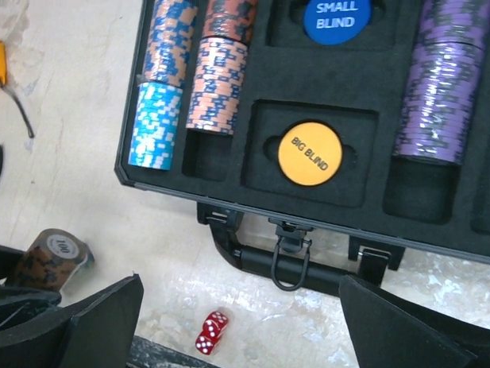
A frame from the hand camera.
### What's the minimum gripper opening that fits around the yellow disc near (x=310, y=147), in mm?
48 millimeters wide.

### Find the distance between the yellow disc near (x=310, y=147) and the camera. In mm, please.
262 millimeters from the camera.

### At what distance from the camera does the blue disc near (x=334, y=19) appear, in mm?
Close to 257 millimeters.

